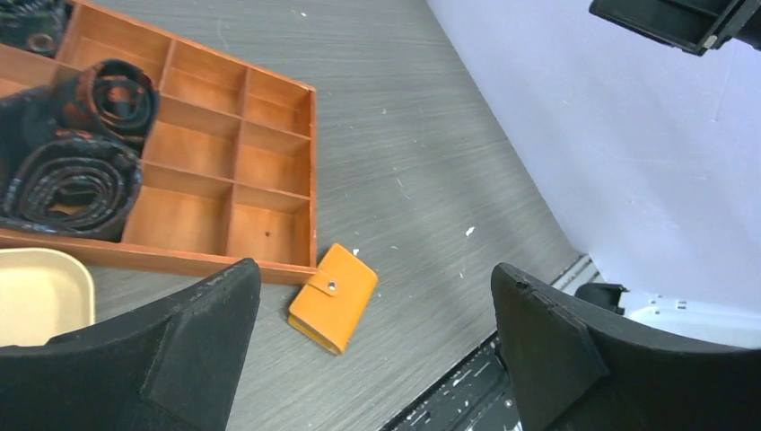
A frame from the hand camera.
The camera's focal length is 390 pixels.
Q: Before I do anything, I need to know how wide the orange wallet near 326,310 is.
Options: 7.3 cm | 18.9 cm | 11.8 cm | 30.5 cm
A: 7.3 cm
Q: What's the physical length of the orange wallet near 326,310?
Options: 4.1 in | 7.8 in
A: 4.1 in
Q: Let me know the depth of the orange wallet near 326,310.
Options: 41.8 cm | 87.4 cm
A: 41.8 cm
